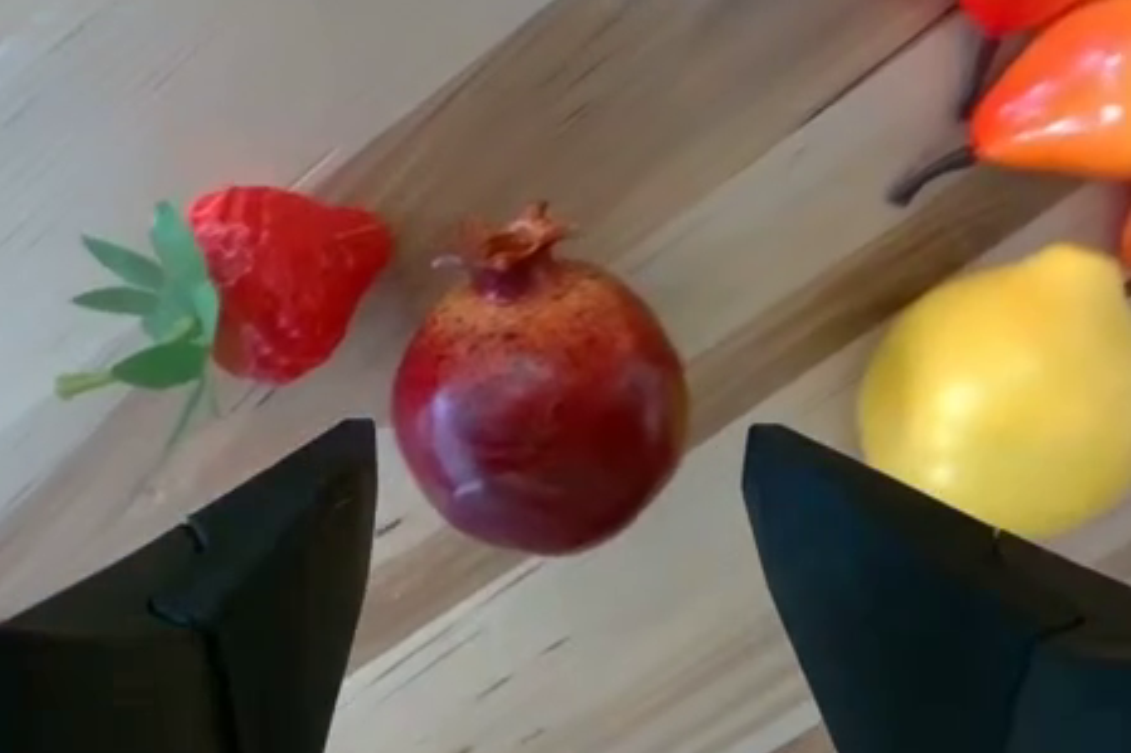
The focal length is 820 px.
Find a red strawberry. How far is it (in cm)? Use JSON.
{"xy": [293, 250], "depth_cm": 12.2}
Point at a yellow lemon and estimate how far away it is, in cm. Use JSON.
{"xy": [1011, 381], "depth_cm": 13.0}
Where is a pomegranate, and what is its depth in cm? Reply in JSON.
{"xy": [540, 394], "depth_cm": 11.5}
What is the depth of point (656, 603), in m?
0.182
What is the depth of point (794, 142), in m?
0.146
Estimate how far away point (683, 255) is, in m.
0.152
